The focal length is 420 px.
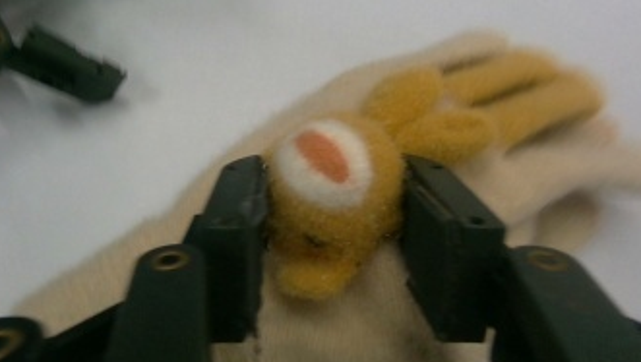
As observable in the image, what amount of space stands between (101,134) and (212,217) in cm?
13.6

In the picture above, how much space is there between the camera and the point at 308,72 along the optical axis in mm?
199

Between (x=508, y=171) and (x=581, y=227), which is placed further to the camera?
(x=581, y=227)

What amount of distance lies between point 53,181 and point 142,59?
0.074 metres

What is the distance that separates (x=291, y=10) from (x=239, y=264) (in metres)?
0.183

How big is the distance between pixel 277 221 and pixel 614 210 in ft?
0.438

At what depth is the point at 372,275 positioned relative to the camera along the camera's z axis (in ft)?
0.308

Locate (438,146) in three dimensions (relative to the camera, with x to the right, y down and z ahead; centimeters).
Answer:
(2.8, -0.8, 10.1)

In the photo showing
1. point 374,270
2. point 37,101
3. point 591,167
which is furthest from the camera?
point 37,101

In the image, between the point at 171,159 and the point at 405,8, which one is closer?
the point at 171,159

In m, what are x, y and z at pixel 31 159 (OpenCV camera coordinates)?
(-0.125, -0.009, 0.174)

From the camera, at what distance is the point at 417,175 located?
0.092 meters

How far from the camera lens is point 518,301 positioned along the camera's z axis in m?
0.064

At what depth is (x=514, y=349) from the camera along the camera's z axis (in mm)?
66

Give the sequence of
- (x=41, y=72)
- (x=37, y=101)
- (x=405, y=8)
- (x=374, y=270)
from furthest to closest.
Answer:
1. (x=405, y=8)
2. (x=37, y=101)
3. (x=41, y=72)
4. (x=374, y=270)

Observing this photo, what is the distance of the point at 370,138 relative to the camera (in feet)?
0.301

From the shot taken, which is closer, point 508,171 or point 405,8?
point 508,171

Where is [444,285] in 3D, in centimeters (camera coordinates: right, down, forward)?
(2.1, 1.8, 7.4)

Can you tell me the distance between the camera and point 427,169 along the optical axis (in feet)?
0.306

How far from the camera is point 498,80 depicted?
5.32 inches

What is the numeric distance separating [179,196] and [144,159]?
25mm

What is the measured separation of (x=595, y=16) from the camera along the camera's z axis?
21.5 cm
